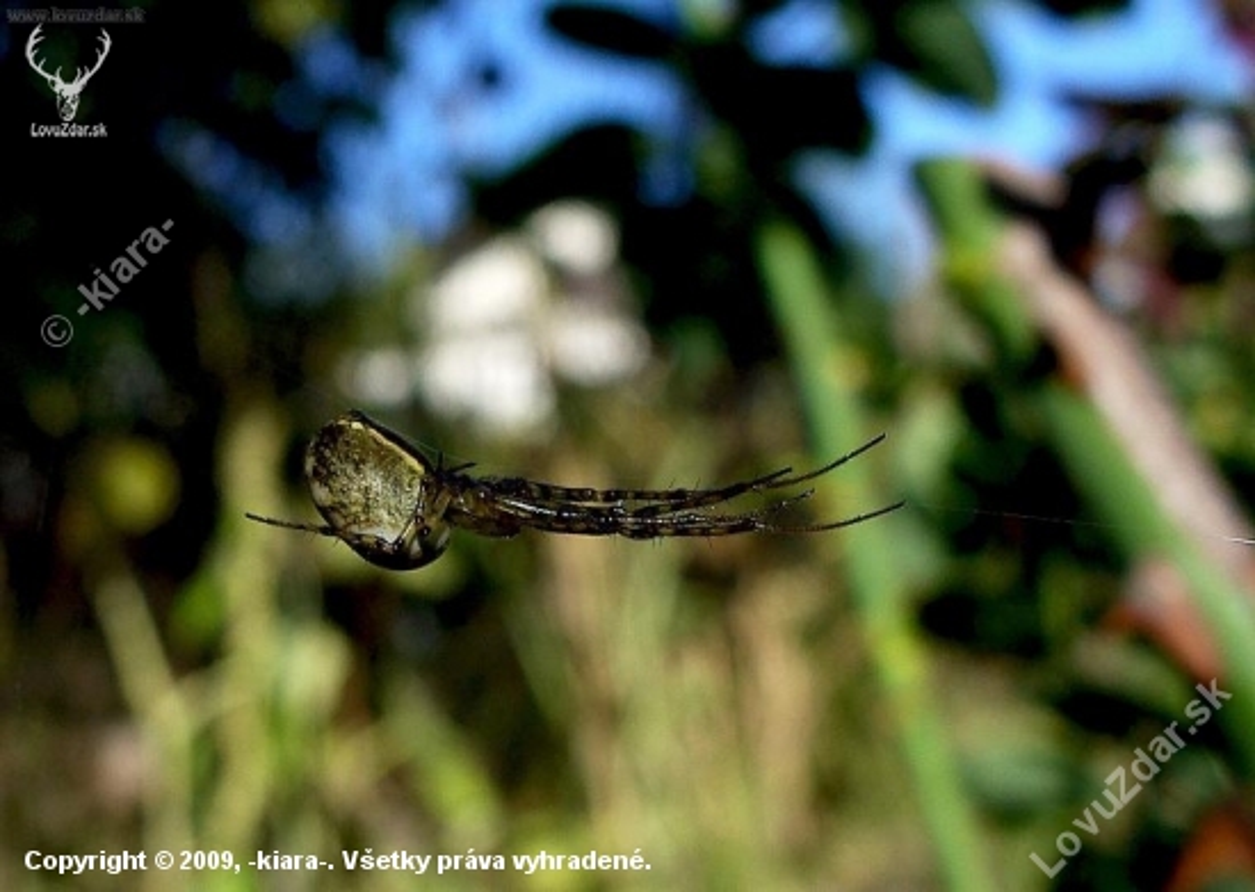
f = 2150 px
the spider located at x=500, y=507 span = 2.5 cm.
the spider located at x=500, y=507 camera depth = 8.3 cm.
